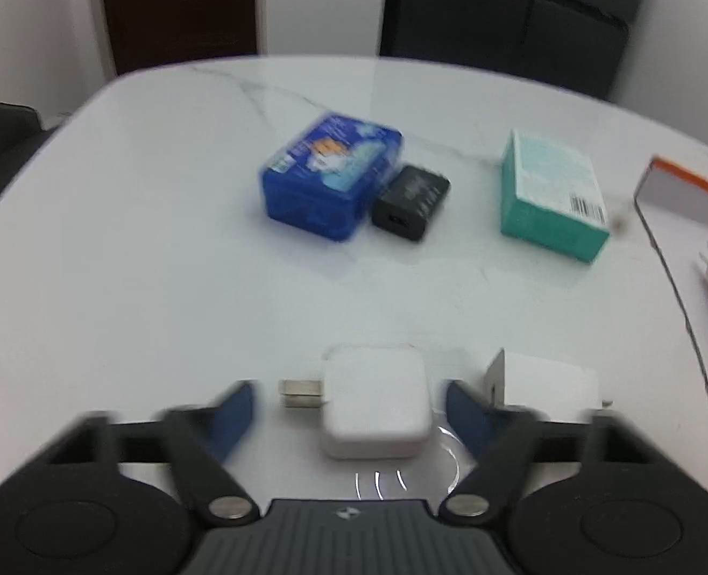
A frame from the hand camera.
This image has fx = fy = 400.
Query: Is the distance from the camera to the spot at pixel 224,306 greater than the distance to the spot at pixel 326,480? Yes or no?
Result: Yes
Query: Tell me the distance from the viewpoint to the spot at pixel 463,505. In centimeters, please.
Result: 6.0
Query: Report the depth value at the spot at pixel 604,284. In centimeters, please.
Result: 22.7
